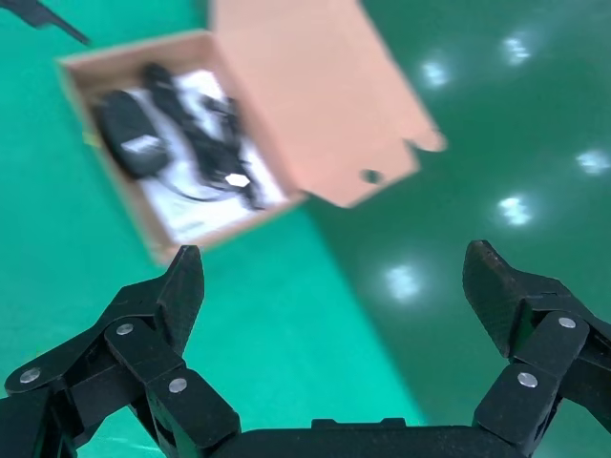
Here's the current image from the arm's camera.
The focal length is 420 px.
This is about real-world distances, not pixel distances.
1. What distance separates pixel (440, 398) from pixel (414, 264)?
Estimated: 7.3 inches.
2. Straight-line distance, pixel (607, 198) to pixel (417, 301)?
Roughly 14.9 inches in a straight line.
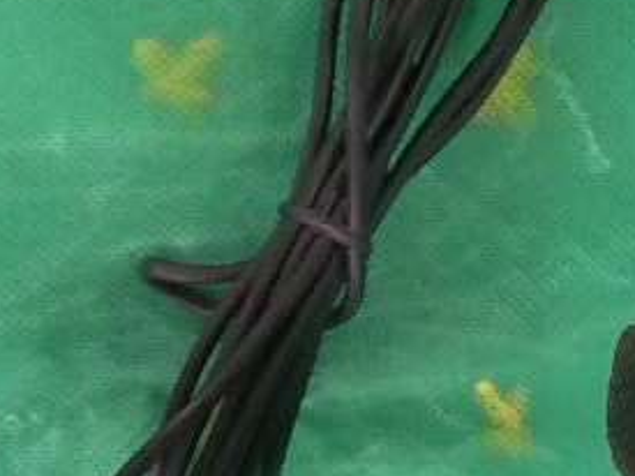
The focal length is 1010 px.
3. What distance separates pixel (319, 315) from pixel (509, 442)?
Estimated: 2.1 inches.
4. Straight-line distance, pixel (12, 437) to pixel (285, 128)?
Roughly 2.9 inches in a straight line.
